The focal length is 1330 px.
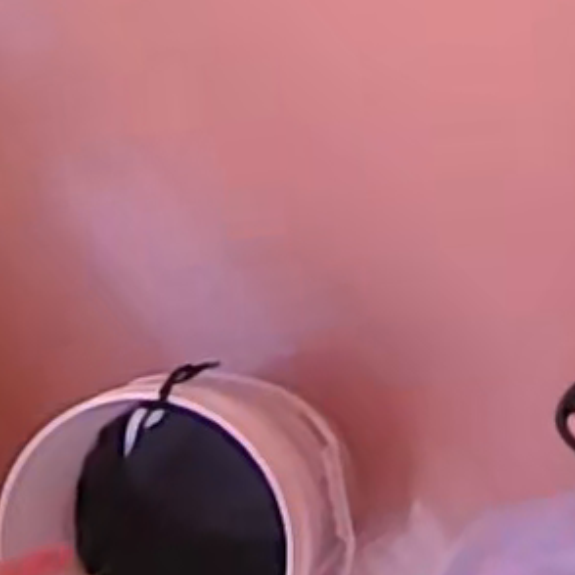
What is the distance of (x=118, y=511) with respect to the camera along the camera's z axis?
1.470m

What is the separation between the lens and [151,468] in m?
1.446

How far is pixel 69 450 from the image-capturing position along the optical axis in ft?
4.739

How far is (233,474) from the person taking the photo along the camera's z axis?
1427mm

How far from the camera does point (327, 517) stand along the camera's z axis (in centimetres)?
142.5

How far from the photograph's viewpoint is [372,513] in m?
1.842

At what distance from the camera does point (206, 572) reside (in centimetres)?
146.3

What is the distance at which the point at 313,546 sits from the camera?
4.412 feet

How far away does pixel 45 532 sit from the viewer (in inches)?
55.83
